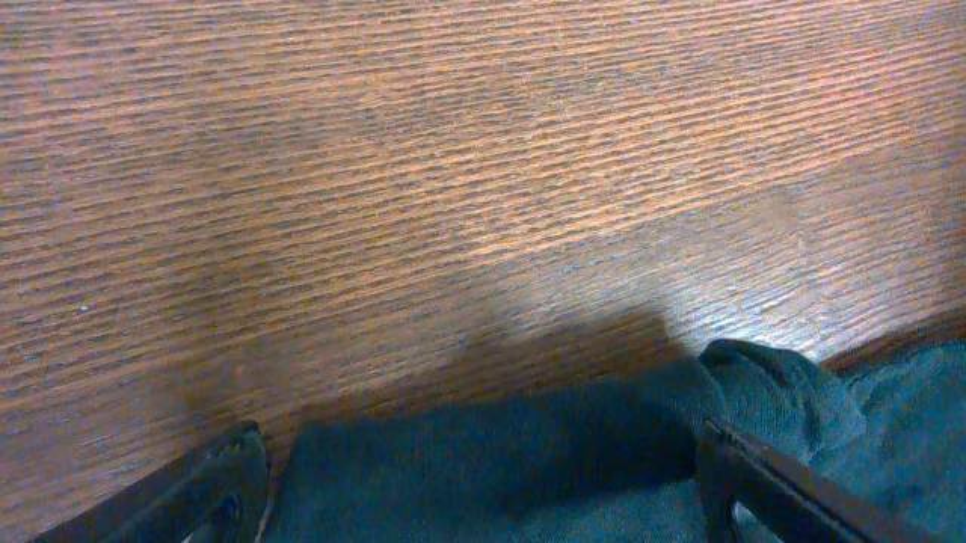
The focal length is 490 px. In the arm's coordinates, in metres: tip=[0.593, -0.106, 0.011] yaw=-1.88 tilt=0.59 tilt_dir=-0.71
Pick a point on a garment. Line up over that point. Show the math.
Garment: pixel (559, 466)
Going straight down, the gripper lands at: (472, 439)
Offset right in the picture ≈ 0.017 m
Offset up in the picture ≈ -0.005 m
Picture right, in the arm's axes = (cos(yaw), sin(yaw)) = (cos(-1.88), sin(-1.88)) = (-0.304, -0.953)
Picture up, in the arm's axes = (-sin(yaw), cos(yaw)) = (0.953, -0.304)
Move = offset right × picture right + offset up × picture up = 0.017 × (-0.304, -0.953) + (-0.005) × (0.953, -0.304) = (-0.010, -0.015) m
New position = tip + move = (0.593, -0.106) + (-0.010, -0.015) = (0.583, -0.121) m
Length of the move = √((-0.010)² + (-0.015)²) = 0.018 m
Lined up before the move (within 0.02 m)? 0.018 < 0.02, so yes
